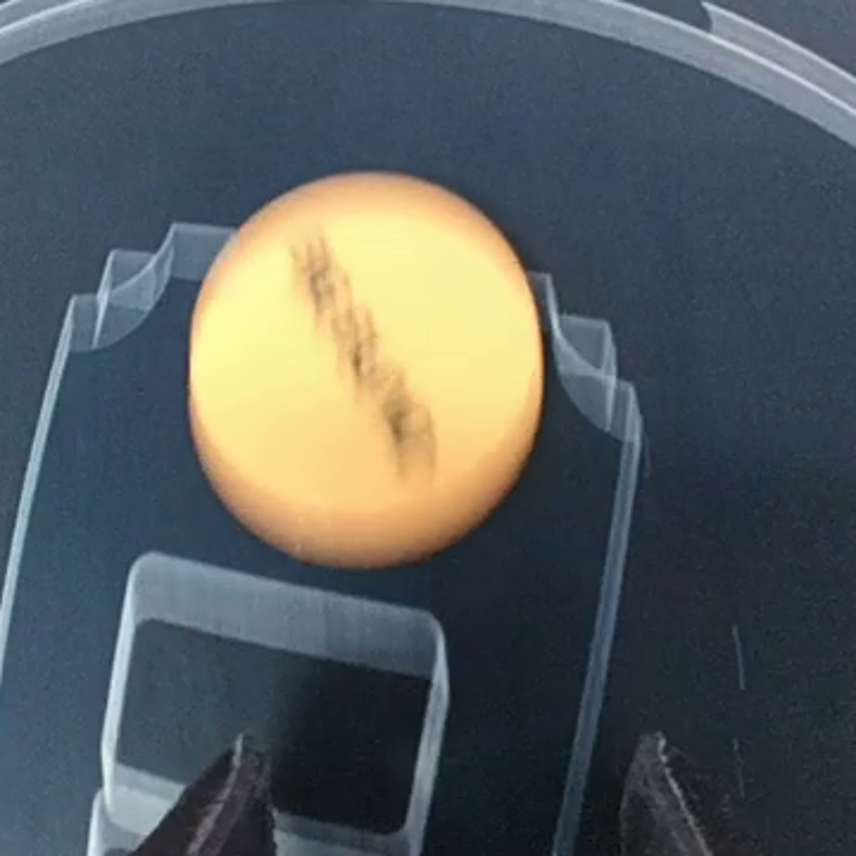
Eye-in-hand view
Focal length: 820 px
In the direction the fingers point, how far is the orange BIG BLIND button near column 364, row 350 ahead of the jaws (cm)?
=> 3.9cm or so.
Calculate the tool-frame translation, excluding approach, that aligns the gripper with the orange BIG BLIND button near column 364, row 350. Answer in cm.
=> The gripper should go 1.2cm left and 4.3cm up.
